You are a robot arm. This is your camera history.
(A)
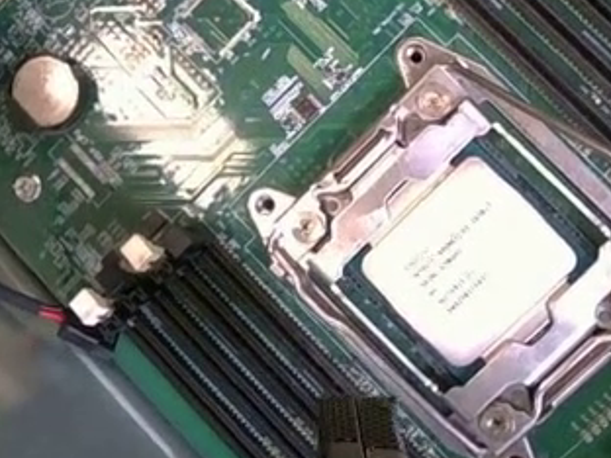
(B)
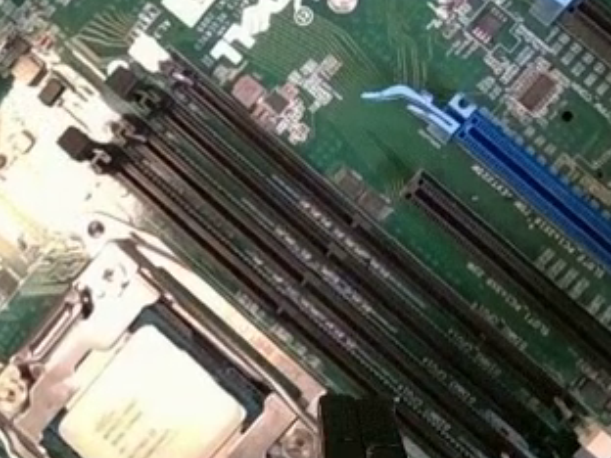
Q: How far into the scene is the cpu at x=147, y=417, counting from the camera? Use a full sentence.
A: The camera is separated from the cpu at x=147, y=417 by 21 centimeters.
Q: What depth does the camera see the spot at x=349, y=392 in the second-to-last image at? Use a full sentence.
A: The z-distance from the camera to the spot at x=349, y=392 in the second-to-last image is 20 centimeters.
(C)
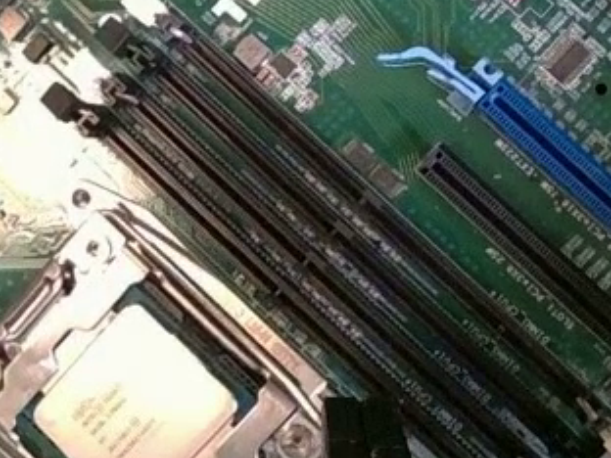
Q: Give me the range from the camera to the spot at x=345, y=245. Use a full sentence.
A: The distance from the camera to the spot at x=345, y=245 is 18 centimeters.
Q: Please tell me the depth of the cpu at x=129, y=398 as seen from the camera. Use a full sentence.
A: The range from the camera to the cpu at x=129, y=398 is 19 centimeters.
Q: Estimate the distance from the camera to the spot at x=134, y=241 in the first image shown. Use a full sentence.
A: Seen from the camera, the spot at x=134, y=241 in the first image shown lies at a depth of 19 centimeters.
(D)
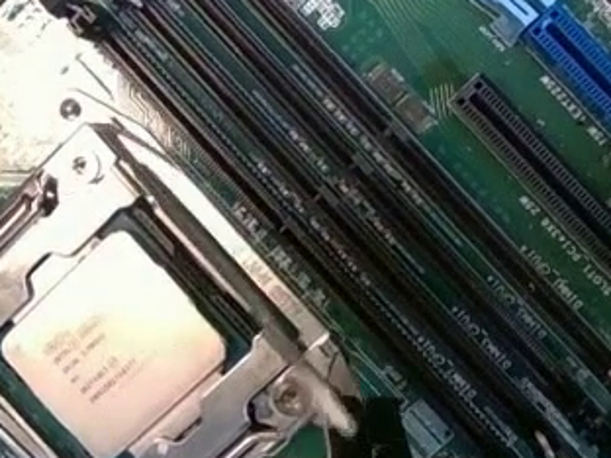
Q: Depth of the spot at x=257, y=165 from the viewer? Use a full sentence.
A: The estimated depth of the spot at x=257, y=165 from the camera is 17 centimeters.
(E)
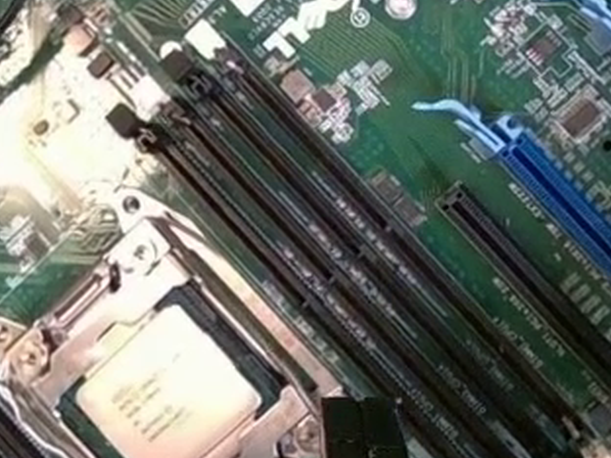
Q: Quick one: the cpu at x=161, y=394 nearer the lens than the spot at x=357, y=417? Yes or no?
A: No
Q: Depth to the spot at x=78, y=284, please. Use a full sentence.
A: The depth of the spot at x=78, y=284 is 22 centimeters.
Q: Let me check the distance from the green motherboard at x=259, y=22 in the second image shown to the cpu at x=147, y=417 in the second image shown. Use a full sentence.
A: The 3D distance between the green motherboard at x=259, y=22 in the second image shown and the cpu at x=147, y=417 in the second image shown comes to 11 centimeters.
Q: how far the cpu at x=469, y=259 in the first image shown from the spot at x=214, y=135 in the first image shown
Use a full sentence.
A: The actual distance between the cpu at x=469, y=259 in the first image shown and the spot at x=214, y=135 in the first image shown is close to 7 centimeters.
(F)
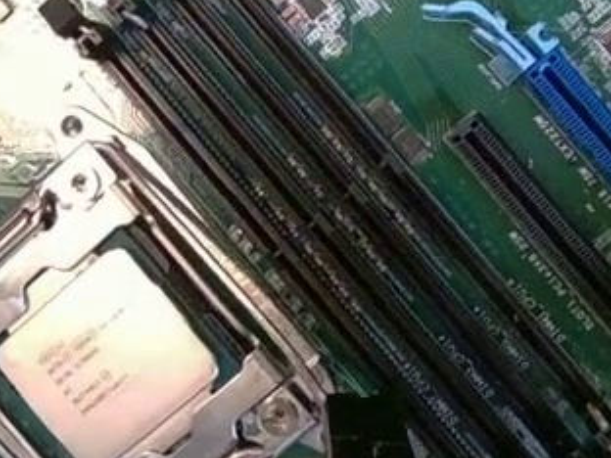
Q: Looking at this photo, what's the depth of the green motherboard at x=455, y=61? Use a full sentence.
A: The camera depth at the green motherboard at x=455, y=61 is 17 centimeters.
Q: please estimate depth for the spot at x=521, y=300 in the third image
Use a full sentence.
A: The range from the camera to the spot at x=521, y=300 in the third image is 19 centimeters.
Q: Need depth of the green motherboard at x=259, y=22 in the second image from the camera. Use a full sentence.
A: By my estimate, the green motherboard at x=259, y=22 in the second image is 20 centimeters from the camera.
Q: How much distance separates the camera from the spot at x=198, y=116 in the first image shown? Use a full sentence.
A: From where the picture was taken, the spot at x=198, y=116 in the first image shown is about 21 centimeters away.
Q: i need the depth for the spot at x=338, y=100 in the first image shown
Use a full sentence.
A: Relative to the camera, the spot at x=338, y=100 in the first image shown sits at a depth of 20 centimeters.
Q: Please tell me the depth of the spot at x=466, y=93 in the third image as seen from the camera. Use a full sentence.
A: The spot at x=466, y=93 in the third image lies at roughly 17 centimeters from the camera.
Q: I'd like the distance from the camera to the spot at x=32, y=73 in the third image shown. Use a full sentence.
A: The camera is separated from the spot at x=32, y=73 in the third image shown by 19 centimeters.
